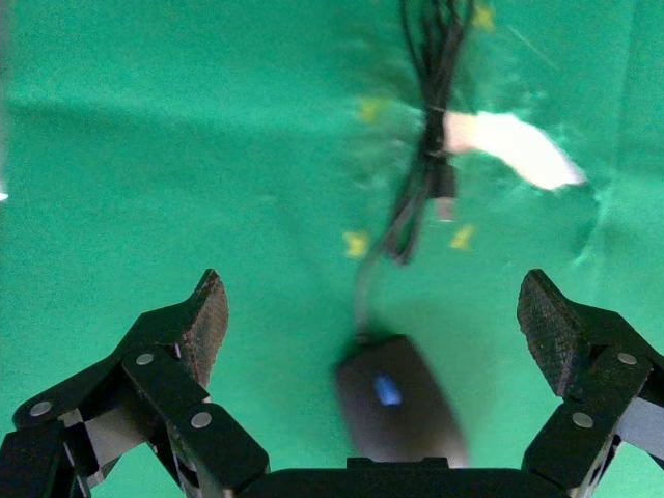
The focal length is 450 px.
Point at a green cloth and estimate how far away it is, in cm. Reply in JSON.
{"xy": [208, 119], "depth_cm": 23.4}
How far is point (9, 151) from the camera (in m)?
0.22
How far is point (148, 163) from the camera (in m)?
0.23
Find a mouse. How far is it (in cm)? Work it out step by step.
Position in the image: (404, 430)
Endpoints: (349, 432), (442, 393)
Size in the image = sqrt((442 - 349)**2 + (432 - 393)**2) = 101 px
Physical size ~ 5.6 cm
Distance from the camera = focal length * physical size / size in the image = 450 * 5.6 / 101 = 25.0 cm
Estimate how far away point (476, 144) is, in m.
0.26
